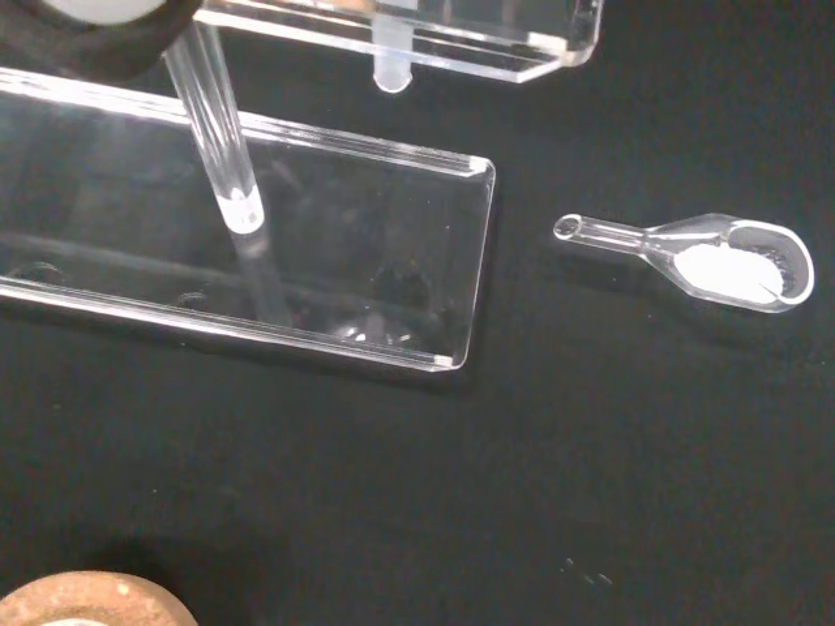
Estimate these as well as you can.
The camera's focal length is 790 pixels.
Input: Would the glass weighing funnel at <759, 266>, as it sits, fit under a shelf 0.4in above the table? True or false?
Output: False
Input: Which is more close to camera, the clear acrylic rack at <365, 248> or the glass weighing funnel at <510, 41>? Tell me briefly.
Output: Pretty sure it's the glass weighing funnel.
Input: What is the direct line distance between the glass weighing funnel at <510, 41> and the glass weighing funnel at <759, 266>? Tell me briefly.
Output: Close to 8.9in.
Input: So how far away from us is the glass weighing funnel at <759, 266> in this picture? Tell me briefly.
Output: Around 13.0in.
